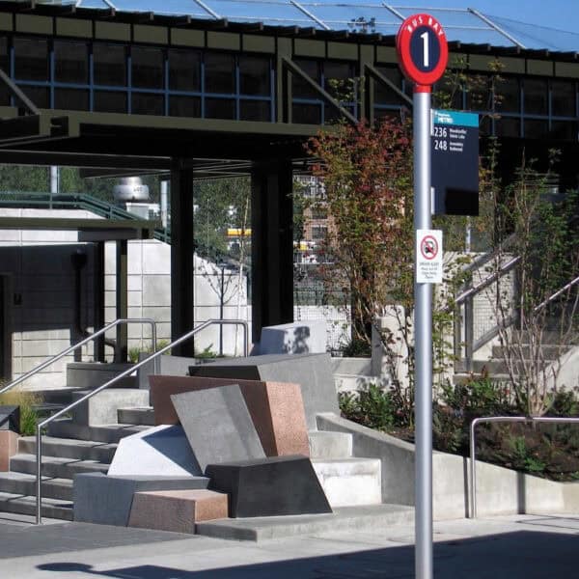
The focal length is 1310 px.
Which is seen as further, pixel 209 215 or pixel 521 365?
pixel 209 215

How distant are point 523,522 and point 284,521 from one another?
103 inches

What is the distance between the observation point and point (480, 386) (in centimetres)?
1559

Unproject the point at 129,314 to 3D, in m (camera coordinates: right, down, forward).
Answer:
(-3.96, 0.61, 32.44)

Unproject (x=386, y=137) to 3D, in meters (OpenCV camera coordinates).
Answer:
(1.19, -1.87, 16.11)

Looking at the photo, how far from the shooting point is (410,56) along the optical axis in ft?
27.4

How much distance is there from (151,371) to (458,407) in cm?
430

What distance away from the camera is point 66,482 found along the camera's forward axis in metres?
14.6

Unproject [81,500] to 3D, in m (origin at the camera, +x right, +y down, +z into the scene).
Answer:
(-2.12, 2.15, 13.38)

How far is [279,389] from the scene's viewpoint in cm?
1352

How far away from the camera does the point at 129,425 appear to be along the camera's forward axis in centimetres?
1582

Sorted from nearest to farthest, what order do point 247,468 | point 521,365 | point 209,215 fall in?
point 247,468, point 521,365, point 209,215

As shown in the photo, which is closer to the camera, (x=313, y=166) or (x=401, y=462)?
(x=401, y=462)

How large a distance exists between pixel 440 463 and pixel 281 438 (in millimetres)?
1641

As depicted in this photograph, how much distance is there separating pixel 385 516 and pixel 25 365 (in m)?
18.1

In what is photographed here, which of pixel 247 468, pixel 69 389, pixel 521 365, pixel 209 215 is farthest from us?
pixel 209 215

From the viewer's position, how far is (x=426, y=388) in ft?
26.2

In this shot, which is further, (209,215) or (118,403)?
(209,215)

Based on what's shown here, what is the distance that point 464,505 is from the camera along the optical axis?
13.5m

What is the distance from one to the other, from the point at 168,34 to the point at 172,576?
60.5 feet

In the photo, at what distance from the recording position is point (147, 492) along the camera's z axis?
1277cm

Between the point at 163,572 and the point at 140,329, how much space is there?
22.4 m

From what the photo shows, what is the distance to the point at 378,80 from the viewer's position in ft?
86.0
